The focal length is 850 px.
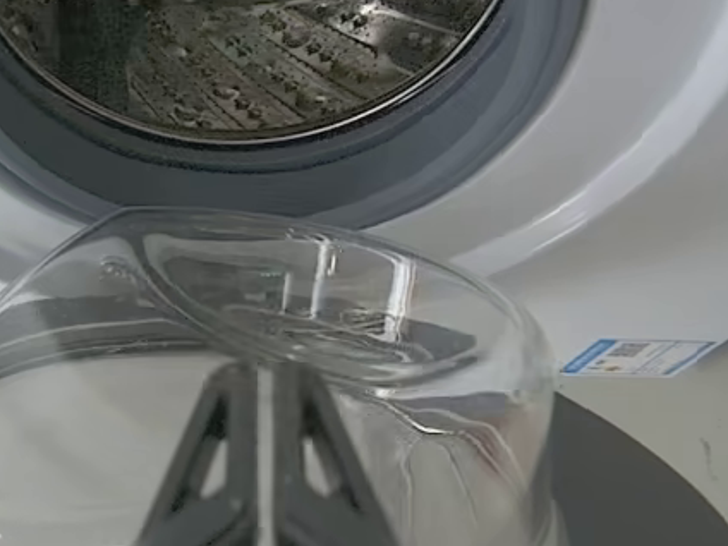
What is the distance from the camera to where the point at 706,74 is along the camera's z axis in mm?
480

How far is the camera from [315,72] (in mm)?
677

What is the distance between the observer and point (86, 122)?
0.531 m

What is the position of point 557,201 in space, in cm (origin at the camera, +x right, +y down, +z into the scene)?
(12.3, -4.6, 57.7)

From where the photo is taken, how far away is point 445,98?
1.824 ft

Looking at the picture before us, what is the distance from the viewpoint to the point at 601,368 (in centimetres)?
78.7

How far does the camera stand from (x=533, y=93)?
0.486 meters

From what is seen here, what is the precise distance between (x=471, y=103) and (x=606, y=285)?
20.5cm

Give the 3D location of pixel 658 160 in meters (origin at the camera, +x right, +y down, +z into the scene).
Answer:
(0.169, -0.065, 0.526)

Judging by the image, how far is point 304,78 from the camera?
67.2cm

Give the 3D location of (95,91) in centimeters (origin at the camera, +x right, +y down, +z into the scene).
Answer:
(-18.1, -12.2, 55.9)

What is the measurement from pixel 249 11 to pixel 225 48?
6.7 centimetres

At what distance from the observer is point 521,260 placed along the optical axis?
0.604 meters

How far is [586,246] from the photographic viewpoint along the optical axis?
600 mm
